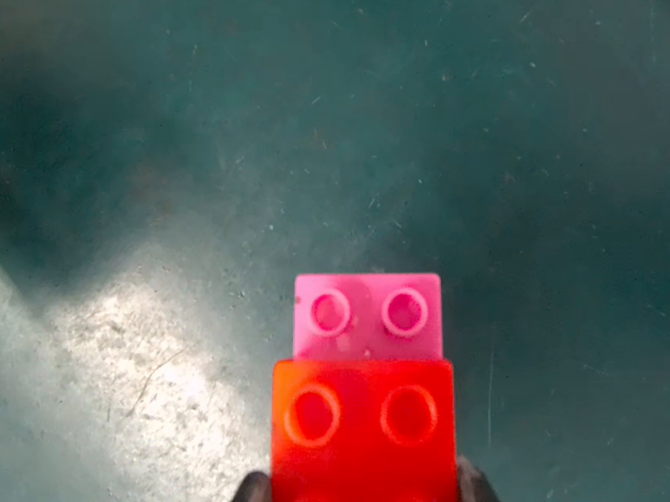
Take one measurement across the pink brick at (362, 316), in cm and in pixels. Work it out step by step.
True size ≈ 2.5 cm
Edges: (293, 317), (440, 316)
Size in pixels = √((440 - 293)² + (317 - 316)²) = 147 px
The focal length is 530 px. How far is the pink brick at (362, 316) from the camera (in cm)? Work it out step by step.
Distance = focal length × true size / size in pixels = 530 × 2.5 / 147 = 9.0 cm
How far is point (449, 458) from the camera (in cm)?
7.6
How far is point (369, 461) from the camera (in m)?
0.076
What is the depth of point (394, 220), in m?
0.194
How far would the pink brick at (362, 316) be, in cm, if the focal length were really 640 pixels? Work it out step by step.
Distance = focal length × true size / size in pixels = 640 × 2.5 / 147 = 10.9 cm
